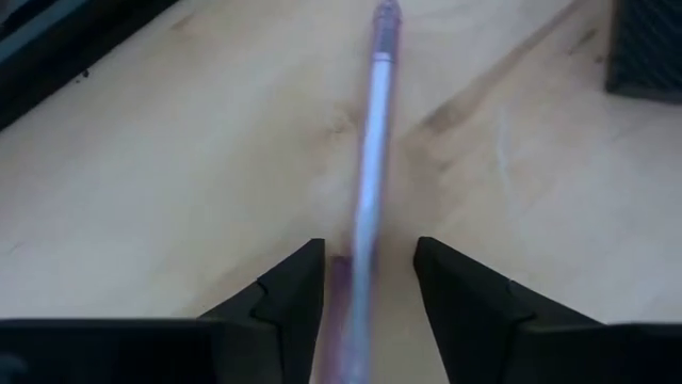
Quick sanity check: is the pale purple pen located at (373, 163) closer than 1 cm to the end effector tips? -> no
